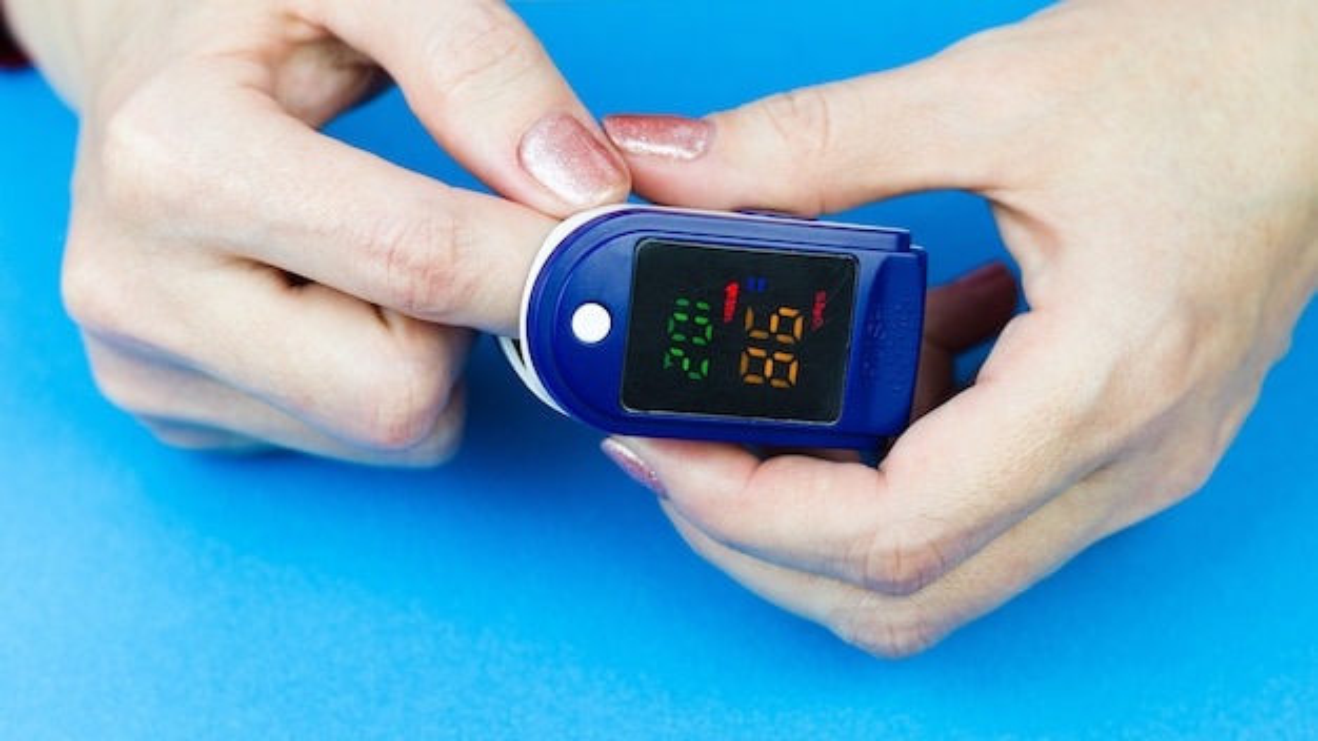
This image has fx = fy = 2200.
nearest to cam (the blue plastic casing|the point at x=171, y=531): blue plastic casing
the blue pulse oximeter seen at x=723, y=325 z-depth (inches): 12.7
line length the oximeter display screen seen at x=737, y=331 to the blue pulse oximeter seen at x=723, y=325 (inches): 0.1
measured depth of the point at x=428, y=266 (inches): 12.7
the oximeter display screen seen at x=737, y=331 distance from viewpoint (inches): 12.7
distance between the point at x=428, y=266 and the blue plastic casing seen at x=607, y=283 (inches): 1.0
